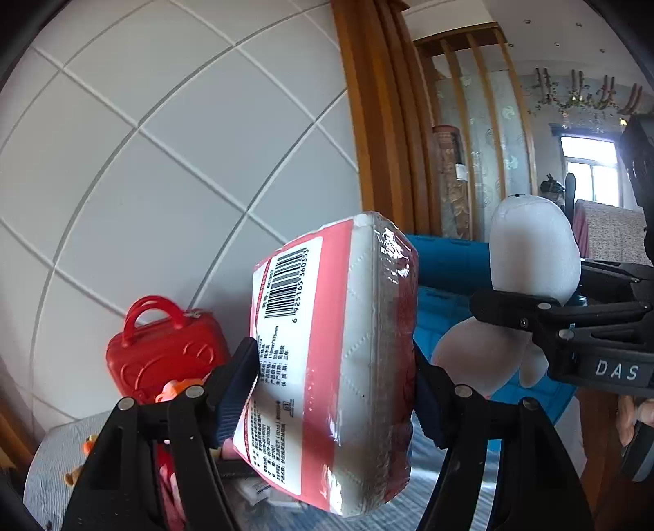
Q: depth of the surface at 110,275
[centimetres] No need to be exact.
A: 46 cm
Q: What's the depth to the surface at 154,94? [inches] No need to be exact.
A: 17 in
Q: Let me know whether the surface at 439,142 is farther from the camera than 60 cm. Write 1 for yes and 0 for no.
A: 1
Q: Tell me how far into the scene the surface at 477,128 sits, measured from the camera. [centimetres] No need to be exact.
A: 121 cm
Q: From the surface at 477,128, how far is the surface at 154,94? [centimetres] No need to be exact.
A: 172 cm
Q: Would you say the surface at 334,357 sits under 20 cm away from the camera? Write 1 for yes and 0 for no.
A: 1
